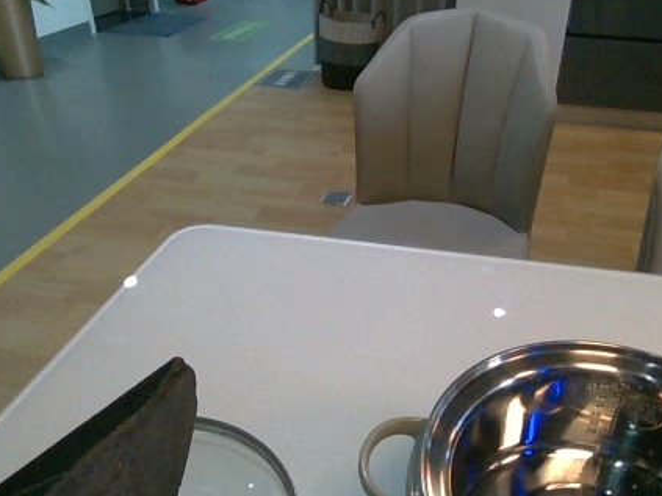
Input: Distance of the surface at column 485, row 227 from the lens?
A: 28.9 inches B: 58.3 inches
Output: B
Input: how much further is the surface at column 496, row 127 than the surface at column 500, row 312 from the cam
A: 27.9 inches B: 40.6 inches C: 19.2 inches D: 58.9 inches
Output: A
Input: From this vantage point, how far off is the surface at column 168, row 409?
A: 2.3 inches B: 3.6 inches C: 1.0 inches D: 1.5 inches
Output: B
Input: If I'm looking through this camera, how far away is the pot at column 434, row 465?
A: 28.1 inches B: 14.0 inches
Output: B
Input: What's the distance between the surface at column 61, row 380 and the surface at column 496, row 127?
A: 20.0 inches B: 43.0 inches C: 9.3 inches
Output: B
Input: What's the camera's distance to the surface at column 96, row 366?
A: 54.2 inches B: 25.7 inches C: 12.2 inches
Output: B
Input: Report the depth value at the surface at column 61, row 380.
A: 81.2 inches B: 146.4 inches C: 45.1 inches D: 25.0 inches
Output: D
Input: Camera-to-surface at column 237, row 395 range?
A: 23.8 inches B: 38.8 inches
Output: A
